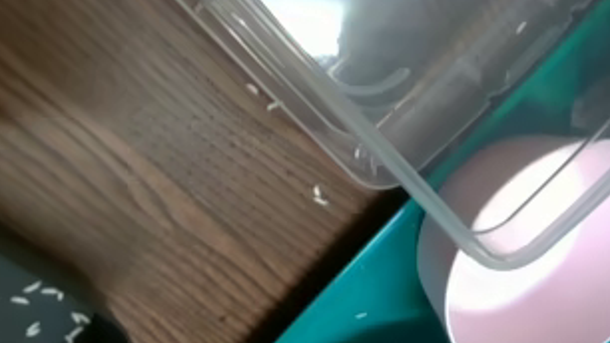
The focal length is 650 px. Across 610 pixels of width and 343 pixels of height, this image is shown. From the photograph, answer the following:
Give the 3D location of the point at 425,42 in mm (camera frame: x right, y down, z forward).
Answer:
(50, -54, 282)

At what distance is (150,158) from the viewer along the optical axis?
0.253m

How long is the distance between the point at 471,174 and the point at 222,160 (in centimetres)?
10.4

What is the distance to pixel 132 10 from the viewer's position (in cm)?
23.2

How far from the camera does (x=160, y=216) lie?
0.263 meters

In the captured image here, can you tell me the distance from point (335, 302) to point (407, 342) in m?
0.055

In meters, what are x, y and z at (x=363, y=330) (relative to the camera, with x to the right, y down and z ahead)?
(0.029, 0.080, 0.323)

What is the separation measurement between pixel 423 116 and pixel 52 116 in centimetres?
15.6

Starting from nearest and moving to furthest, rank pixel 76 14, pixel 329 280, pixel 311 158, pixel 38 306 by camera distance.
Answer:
1. pixel 76 14
2. pixel 38 306
3. pixel 311 158
4. pixel 329 280

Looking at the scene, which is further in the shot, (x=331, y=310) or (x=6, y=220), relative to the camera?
(x=331, y=310)

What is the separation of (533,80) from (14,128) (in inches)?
8.94

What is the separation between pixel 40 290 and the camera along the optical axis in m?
0.250

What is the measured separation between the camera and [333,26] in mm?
264

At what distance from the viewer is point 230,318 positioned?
29.3 centimetres

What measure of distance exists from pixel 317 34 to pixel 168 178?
82mm

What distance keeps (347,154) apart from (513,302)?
0.129 m

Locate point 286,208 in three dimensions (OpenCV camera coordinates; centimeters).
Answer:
(-0.9, 1.7, 28.5)

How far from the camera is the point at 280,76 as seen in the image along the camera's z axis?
26.2 centimetres

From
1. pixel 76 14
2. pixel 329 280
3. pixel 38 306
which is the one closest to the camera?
pixel 76 14

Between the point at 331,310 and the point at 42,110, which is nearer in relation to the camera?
the point at 42,110

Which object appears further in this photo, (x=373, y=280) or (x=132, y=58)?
(x=373, y=280)

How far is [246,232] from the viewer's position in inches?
11.07

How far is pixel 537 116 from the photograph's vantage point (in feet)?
1.052
